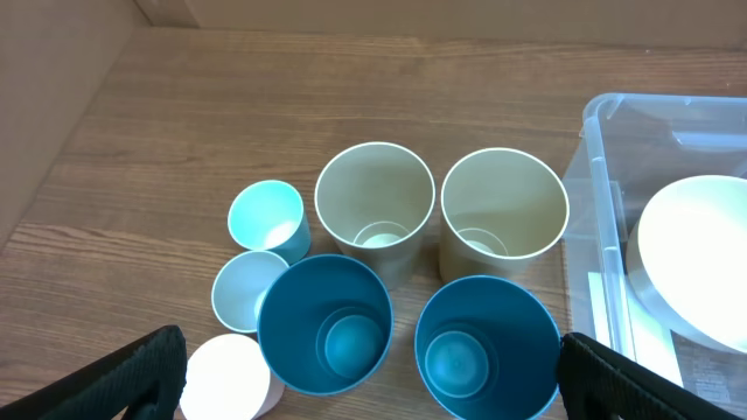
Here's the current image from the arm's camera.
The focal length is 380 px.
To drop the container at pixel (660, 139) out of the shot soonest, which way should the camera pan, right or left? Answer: left
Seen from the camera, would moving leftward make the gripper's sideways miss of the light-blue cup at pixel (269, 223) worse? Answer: no
